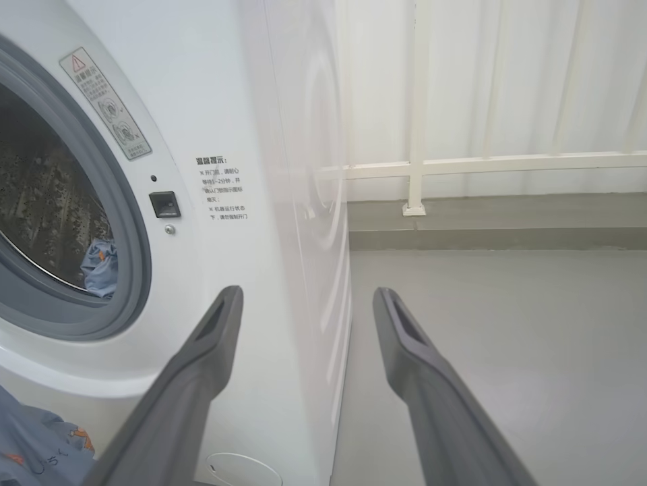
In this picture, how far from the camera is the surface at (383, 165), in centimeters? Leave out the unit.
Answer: 115.7
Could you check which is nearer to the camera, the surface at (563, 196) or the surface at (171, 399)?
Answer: surface at (171, 399)
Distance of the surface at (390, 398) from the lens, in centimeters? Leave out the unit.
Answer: 61.4
